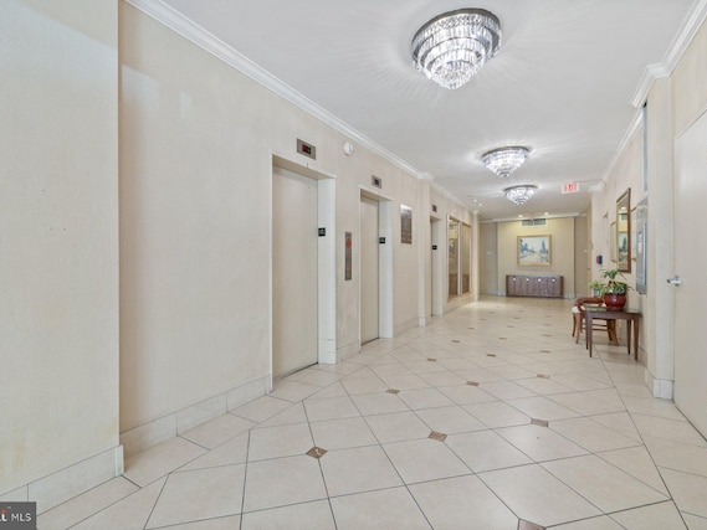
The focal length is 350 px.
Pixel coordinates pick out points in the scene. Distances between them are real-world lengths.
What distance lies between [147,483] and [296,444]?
2.98ft

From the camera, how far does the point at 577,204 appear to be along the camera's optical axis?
10.7 metres

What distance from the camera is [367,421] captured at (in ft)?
9.27

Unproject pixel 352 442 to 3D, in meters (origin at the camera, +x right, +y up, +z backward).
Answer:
(-0.01, -1.26, -2.49)

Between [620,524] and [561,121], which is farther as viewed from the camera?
[561,121]

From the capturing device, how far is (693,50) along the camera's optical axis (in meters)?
2.73

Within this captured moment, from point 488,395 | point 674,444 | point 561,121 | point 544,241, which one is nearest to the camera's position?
point 674,444

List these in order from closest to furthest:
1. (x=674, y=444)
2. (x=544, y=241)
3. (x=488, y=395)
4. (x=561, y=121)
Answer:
(x=674, y=444) → (x=488, y=395) → (x=561, y=121) → (x=544, y=241)

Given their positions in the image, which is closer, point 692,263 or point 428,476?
point 428,476

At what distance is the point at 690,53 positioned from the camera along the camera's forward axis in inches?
110

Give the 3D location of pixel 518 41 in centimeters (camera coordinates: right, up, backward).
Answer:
(133, 181, -286)

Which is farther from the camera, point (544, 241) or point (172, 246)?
point (544, 241)

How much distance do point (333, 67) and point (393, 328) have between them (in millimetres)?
4142

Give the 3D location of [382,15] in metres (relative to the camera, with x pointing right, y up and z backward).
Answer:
(0.21, 1.81, -2.55)

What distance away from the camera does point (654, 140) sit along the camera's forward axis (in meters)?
3.40

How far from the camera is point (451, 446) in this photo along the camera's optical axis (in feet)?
7.98

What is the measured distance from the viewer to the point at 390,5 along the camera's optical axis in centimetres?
245

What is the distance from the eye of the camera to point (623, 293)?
16.3ft

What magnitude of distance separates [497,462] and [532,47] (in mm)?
3193

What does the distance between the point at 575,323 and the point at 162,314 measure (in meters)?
6.37

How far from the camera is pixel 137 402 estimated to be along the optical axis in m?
2.34

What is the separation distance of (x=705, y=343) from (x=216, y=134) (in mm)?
4004

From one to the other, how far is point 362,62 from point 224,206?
1782mm
